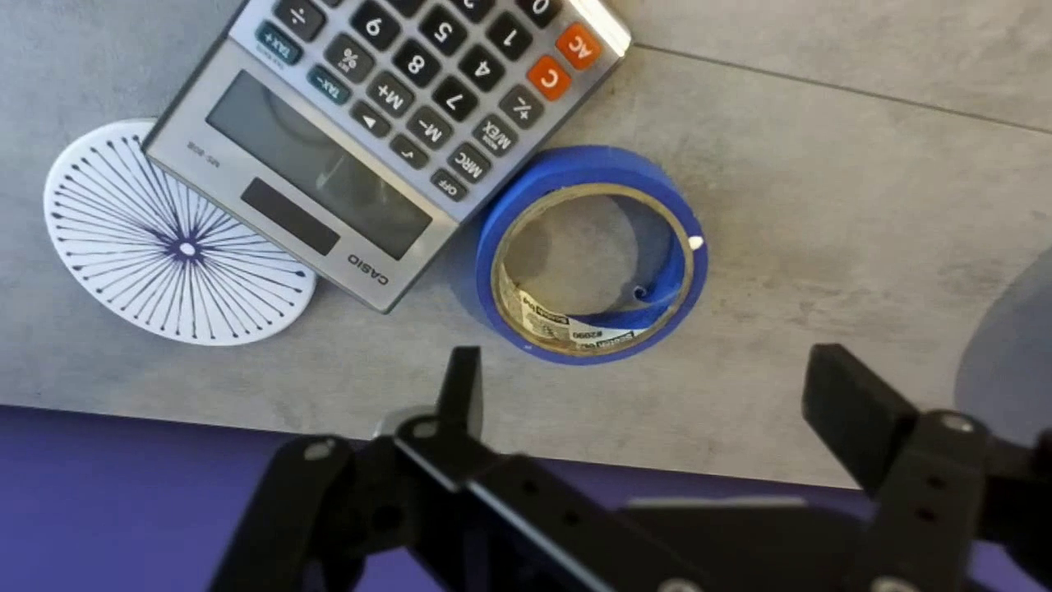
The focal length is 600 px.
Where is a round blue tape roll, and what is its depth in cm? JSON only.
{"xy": [601, 169], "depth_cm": 21.6}
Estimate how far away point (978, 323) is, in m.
0.295
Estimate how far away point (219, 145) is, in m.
0.207
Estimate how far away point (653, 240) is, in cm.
26.0
